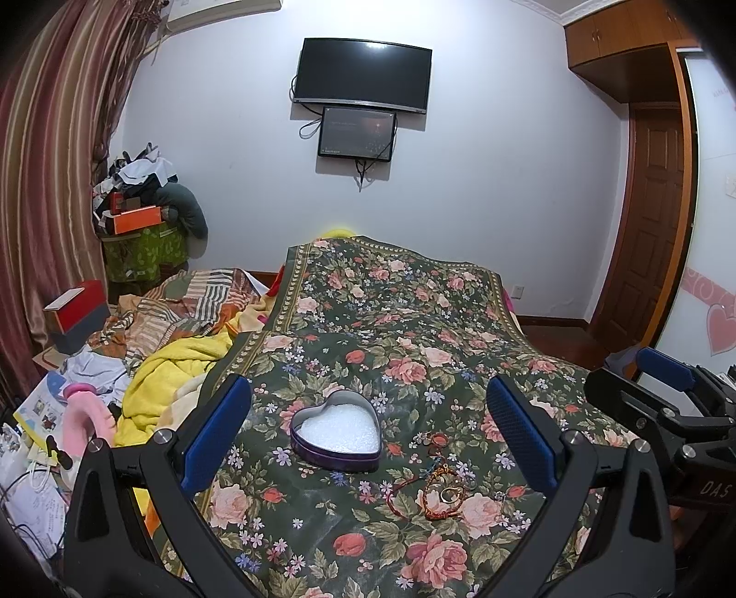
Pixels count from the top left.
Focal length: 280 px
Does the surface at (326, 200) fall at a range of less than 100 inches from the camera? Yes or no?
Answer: yes
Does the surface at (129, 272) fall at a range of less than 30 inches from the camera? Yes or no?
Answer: no
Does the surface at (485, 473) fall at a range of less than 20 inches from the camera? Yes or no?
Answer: yes
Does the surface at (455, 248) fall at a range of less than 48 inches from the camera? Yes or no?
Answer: no
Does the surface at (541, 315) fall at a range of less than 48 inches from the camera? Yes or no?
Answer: no
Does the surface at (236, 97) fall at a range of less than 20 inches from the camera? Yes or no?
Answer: no
